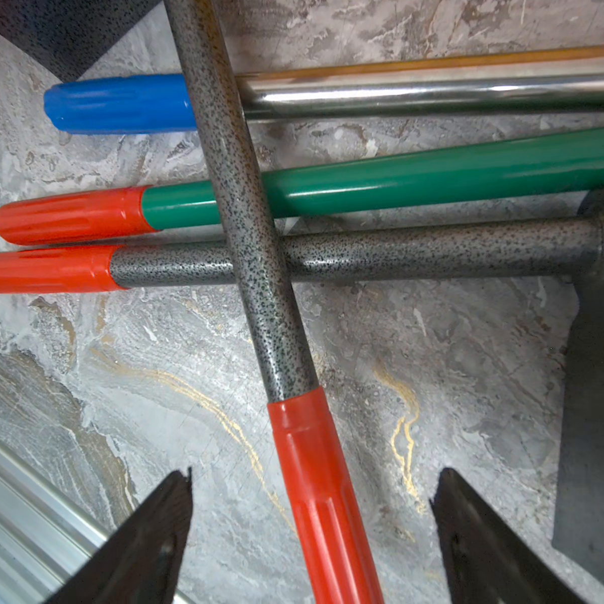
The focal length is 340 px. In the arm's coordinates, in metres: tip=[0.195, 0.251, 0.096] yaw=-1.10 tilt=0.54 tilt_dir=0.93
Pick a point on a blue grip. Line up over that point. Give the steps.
Blue grip: at (140, 103)
Where the gripper would land: (342, 436)
Gap right in the image ≈ -0.115 m
Gap up in the image ≈ 0.149 m
Image right, in the arm's axes = (cos(yaw), sin(yaw)) = (cos(-1.10), sin(-1.10)) = (0.454, -0.891)
Image up, in the arm's axes = (-sin(yaw), cos(yaw)) = (0.891, 0.454)
Move = gap right × image right + gap up × image up = -0.115 × (0.454, -0.891) + 0.149 × (0.891, 0.454) = (0.081, 0.170) m
New position = tip + move = (0.195, 0.251) + (0.081, 0.170) = (0.276, 0.421) m
Distance to move = √(0.081² + 0.170²) = 0.188 m
Already lined up (within 0.02 m)? 0.188 ≥ 0.02, so no
